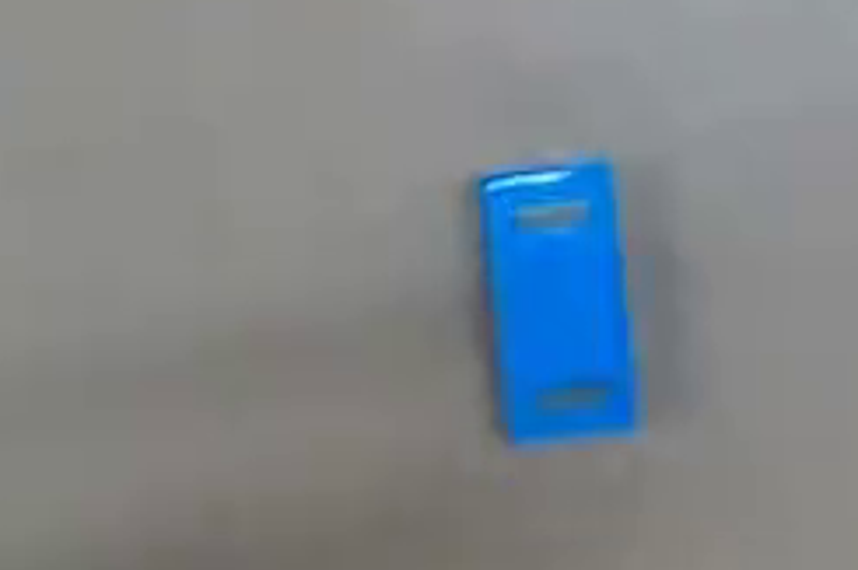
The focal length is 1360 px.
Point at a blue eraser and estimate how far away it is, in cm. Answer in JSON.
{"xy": [565, 379], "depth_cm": 53.6}
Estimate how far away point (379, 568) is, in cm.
57.7
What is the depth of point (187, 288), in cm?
56.7
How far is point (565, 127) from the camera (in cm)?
56.0
